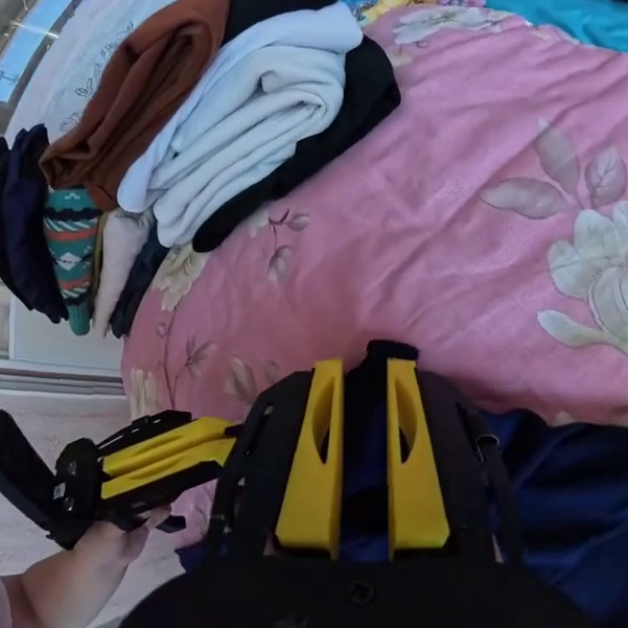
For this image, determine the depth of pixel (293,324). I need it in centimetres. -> Pixel (293,324) sits about 25.3 cm away.
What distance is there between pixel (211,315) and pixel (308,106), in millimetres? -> Close to 255 mm.
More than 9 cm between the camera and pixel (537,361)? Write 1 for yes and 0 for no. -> 1
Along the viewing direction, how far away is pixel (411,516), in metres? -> It's about 0.053 m away.
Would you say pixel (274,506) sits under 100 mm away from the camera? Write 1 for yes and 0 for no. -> 1
